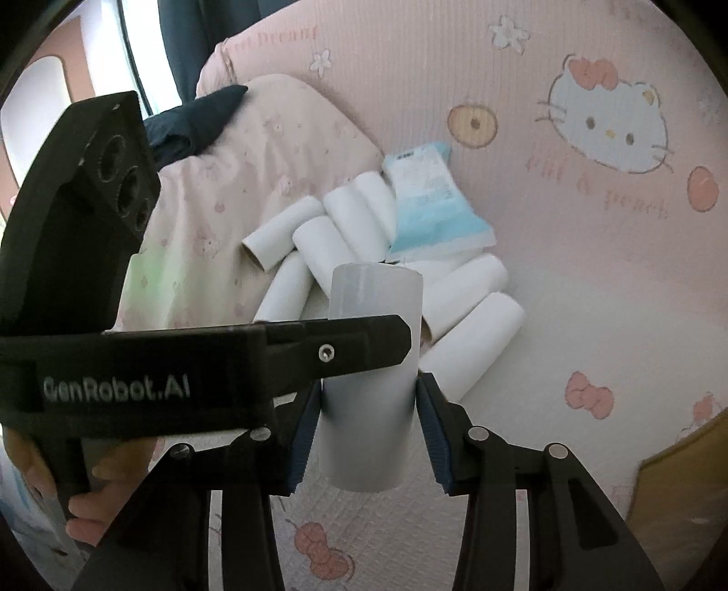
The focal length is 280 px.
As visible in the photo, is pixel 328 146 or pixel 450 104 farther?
pixel 328 146

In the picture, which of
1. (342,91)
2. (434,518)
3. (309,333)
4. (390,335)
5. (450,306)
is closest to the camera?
(309,333)

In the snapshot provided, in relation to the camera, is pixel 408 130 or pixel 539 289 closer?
pixel 539 289

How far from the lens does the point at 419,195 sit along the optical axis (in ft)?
0.89

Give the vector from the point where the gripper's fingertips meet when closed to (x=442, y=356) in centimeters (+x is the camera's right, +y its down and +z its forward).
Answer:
(5.9, 0.2, 7.9)

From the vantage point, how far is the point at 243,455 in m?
0.07

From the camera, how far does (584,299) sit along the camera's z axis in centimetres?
23.7

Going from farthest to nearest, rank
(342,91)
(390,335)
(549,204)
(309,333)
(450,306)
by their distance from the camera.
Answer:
(342,91), (549,204), (450,306), (390,335), (309,333)

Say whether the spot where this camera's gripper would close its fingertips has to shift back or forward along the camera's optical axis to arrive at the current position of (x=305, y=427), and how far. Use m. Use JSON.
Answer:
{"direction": "back", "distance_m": 0.041}

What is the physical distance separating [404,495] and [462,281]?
189mm

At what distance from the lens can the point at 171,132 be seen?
0.937ft

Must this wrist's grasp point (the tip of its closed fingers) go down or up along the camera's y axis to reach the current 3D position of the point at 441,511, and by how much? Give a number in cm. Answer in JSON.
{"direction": "down", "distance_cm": 11.2}

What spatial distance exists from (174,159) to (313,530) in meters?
0.49

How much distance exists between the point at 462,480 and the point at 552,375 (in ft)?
0.65

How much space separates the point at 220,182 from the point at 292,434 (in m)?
0.35

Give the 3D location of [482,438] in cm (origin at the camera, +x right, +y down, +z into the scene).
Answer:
(3.6, 4.0, 7.2)

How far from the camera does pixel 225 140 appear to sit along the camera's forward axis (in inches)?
13.08

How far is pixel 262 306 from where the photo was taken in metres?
0.27

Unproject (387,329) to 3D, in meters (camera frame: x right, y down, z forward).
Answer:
(0.008, 0.008, 0.093)

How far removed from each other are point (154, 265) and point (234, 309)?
118mm

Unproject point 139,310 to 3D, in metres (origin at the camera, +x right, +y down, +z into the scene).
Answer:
(-0.258, 0.004, 0.242)

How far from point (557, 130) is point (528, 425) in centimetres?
35.2

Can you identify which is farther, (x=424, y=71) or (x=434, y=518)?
(x=424, y=71)

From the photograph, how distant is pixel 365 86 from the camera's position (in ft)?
1.03

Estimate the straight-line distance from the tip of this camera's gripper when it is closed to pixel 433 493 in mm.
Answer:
119

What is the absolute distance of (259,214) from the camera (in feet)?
1.06

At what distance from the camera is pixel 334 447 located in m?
0.11
